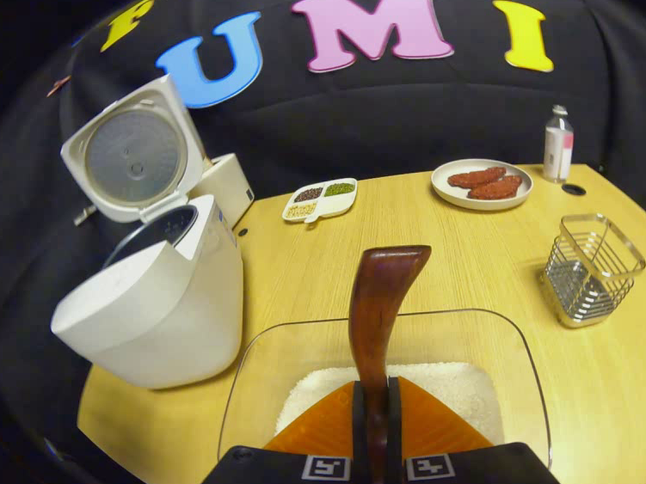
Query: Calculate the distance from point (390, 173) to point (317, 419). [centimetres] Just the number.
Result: 73.7
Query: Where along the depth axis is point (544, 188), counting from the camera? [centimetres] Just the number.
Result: 41.5
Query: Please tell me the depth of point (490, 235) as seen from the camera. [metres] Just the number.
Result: 0.357
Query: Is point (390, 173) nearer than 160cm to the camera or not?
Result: yes
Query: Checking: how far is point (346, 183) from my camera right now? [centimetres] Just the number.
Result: 63.1
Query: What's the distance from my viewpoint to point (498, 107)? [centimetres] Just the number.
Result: 54.7
